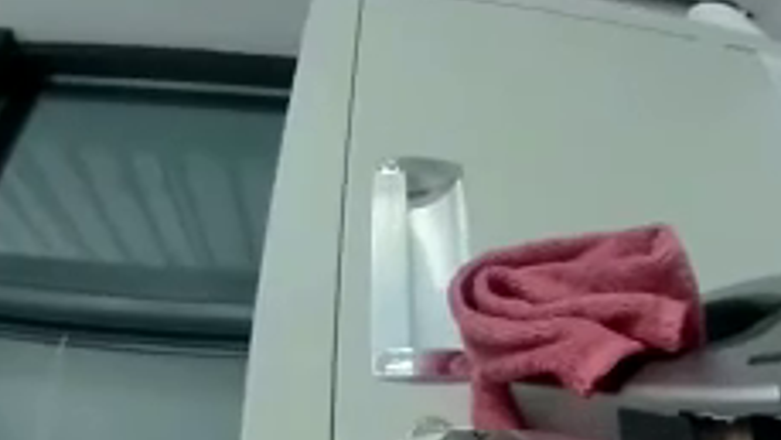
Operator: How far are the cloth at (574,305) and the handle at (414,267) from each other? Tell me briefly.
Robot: About 8.8 centimeters.
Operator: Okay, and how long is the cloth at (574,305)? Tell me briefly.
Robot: Approximately 7.0 centimeters.
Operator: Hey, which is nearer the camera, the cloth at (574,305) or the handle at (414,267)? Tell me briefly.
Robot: The cloth.
